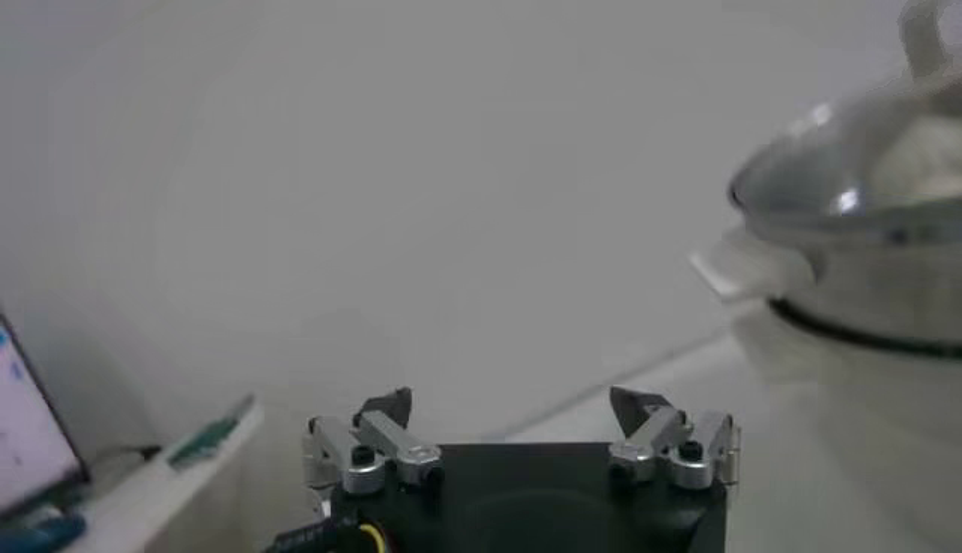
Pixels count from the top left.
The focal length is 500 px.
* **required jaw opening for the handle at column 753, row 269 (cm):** 6
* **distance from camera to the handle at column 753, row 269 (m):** 0.27
